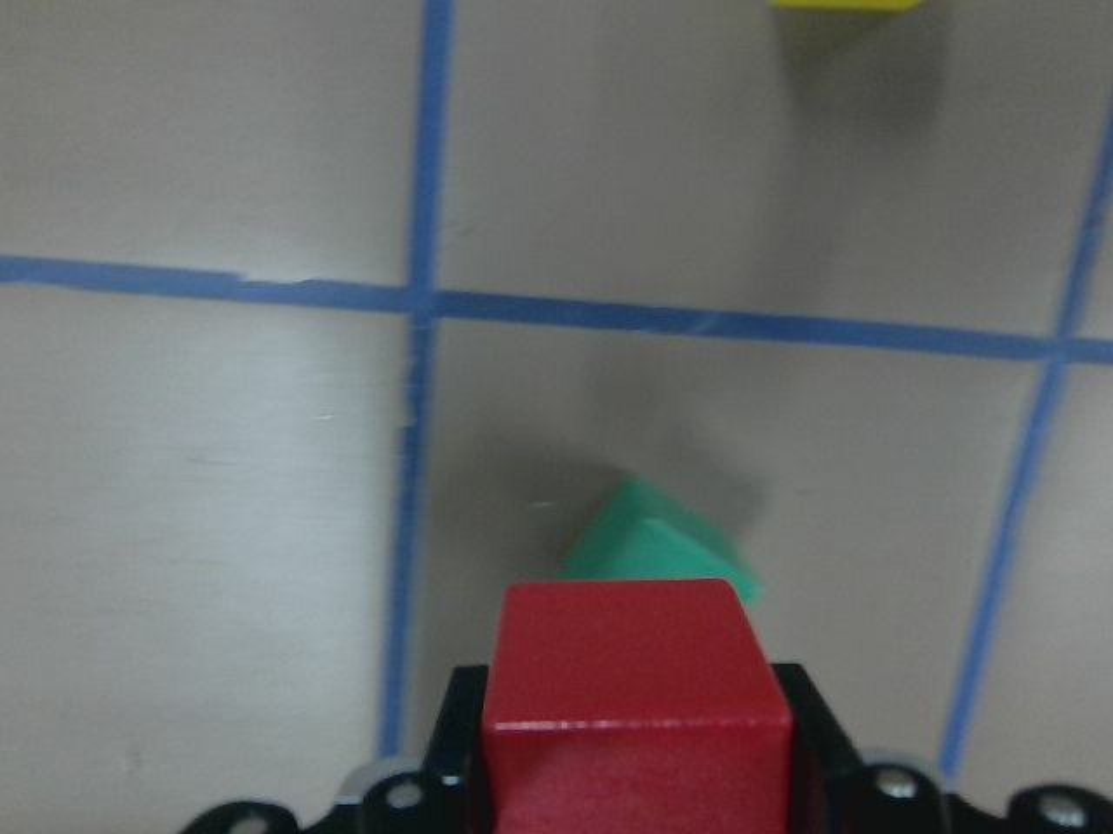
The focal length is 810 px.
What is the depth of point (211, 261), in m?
0.281
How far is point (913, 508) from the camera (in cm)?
31.6
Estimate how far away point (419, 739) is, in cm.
33.0
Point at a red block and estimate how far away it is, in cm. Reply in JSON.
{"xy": [635, 711], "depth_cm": 12.3}
